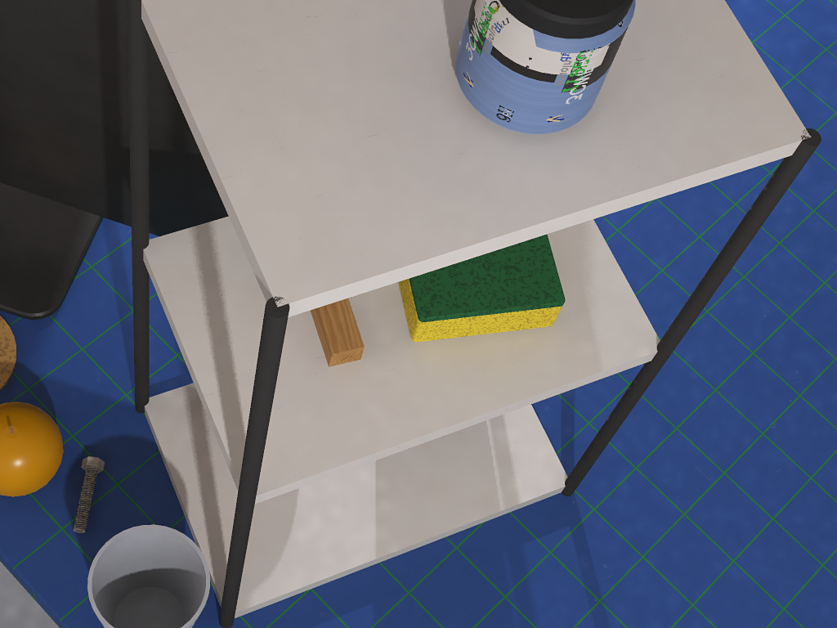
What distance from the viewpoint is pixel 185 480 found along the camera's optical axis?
4.044 feet

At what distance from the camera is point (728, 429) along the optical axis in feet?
4.437

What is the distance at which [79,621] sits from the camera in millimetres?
1181

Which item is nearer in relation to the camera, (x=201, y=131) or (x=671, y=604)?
(x=201, y=131)

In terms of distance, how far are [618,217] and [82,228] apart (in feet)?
1.656

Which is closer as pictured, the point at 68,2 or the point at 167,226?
the point at 68,2

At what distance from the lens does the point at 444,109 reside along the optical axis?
31.08 inches

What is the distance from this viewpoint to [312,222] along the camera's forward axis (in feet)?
2.444

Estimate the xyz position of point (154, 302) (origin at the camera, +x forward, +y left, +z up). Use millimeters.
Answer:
(1320, 233, 10)

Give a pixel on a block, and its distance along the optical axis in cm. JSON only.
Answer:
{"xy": [338, 333], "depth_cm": 99.6}

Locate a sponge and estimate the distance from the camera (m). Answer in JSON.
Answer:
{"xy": [485, 293], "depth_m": 1.007}

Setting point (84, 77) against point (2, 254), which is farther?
point (2, 254)

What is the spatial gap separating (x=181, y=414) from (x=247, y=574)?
15.0 cm

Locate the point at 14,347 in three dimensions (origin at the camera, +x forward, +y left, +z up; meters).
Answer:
(1.275, 0.345, -0.028)

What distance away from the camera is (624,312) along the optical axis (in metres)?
1.062

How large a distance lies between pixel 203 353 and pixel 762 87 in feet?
1.320

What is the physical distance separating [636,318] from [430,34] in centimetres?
32.9

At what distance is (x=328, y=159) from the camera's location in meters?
0.764

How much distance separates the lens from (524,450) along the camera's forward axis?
4.245 ft
